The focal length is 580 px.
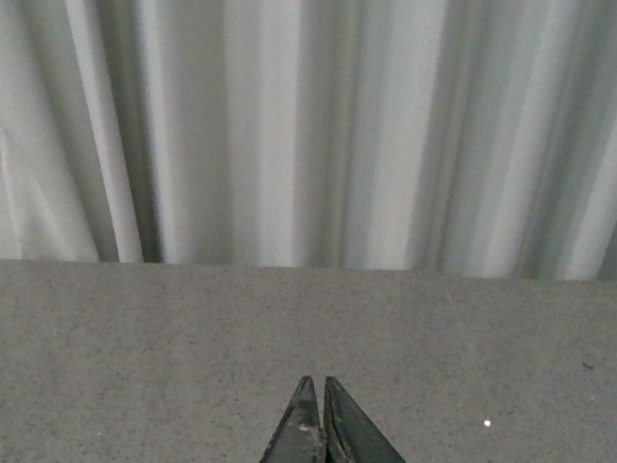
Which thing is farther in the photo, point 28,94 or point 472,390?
point 28,94

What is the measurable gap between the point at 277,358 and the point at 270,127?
252 mm

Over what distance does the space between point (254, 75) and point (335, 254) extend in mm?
261

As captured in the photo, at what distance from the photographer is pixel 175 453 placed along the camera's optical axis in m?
0.428

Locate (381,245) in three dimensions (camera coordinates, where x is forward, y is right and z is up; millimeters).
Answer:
(703, 86, -18)

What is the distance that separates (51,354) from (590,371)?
1.656 ft

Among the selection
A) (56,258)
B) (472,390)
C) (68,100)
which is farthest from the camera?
(56,258)

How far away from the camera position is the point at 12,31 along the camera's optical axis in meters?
0.532

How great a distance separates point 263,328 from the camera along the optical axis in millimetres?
577

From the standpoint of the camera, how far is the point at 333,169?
69.2cm

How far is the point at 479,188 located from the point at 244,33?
31.7cm

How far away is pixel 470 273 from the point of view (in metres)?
0.729

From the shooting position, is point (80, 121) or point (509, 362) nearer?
point (509, 362)

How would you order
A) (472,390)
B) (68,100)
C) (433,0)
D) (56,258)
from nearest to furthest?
(472,390)
(433,0)
(68,100)
(56,258)

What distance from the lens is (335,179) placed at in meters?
0.699

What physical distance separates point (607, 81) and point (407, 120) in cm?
20.4

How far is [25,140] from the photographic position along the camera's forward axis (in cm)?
58.4

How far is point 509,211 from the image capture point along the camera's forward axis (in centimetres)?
66.4

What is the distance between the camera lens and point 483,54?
63.1cm

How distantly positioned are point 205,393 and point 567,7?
1.559ft

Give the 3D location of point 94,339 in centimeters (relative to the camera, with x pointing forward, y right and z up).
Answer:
(54.6, -21.1, -10.7)

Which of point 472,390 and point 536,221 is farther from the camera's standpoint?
point 536,221

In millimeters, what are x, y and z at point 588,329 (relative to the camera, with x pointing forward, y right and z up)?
(604, 284, -101)
